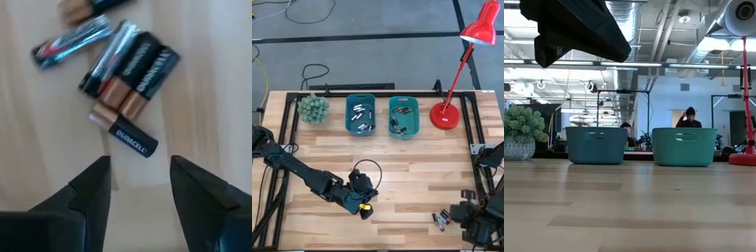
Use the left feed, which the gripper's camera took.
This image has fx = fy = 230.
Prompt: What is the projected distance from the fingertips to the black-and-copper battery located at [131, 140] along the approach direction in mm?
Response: 39

